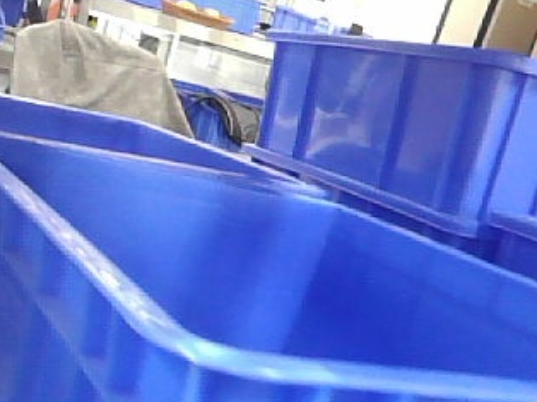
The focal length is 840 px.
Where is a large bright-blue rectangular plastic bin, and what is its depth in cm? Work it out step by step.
Pixel: (448, 135)
Endpoints: (472, 232), (502, 51)
Span in pixels = sqrt((502 - 472)^2 + (232 - 51)^2) = 183 px
Actual span: about 16.9 cm
Depth = focal length * actual span / span in pixels = 840 * 16.9 / 183 = 77.6 cm
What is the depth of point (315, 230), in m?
0.683
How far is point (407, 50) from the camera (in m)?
0.900
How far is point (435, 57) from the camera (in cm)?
86.3
